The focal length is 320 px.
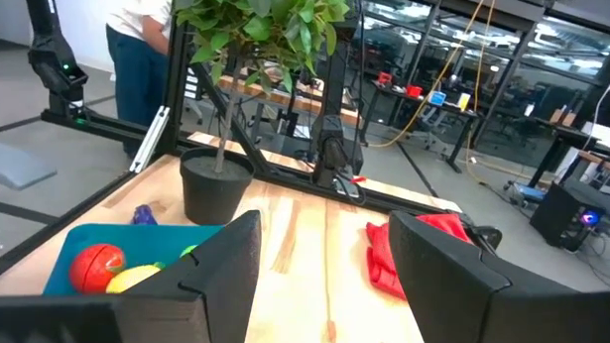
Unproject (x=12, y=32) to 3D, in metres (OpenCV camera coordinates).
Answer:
(-3.649, -1.737, 3.955)

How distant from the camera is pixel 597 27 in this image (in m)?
3.956

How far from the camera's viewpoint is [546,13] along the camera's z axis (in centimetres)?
399.0

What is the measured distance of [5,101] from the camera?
269.9 centimetres

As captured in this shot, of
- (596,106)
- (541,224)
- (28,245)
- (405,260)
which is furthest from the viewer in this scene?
(596,106)

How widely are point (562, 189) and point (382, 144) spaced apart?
203.4 cm

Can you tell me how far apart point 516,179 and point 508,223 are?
1.684 m

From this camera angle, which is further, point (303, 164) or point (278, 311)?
point (303, 164)

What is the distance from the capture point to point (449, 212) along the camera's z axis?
2.697 feet

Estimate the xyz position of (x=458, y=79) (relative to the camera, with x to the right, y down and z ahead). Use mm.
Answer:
(2040, -1218, 4291)

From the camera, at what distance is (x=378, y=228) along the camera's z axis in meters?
0.620

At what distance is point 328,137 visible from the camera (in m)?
0.692

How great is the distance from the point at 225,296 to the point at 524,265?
2.983 meters

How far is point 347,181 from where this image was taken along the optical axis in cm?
76.1

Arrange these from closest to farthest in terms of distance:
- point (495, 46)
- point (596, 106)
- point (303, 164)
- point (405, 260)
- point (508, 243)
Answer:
point (405, 260) → point (303, 164) → point (508, 243) → point (596, 106) → point (495, 46)

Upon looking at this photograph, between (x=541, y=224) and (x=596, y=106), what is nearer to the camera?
(x=541, y=224)

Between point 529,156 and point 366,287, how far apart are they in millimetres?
5160

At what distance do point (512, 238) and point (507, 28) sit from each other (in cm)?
276.3

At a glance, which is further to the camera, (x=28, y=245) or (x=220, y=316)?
(x=28, y=245)

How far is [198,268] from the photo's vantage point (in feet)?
0.218

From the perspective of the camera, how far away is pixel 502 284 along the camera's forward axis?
6.2 centimetres

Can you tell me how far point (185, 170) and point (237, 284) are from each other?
17.09 inches

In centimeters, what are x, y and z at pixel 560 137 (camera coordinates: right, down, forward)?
(277.0, -37.0, 349.7)
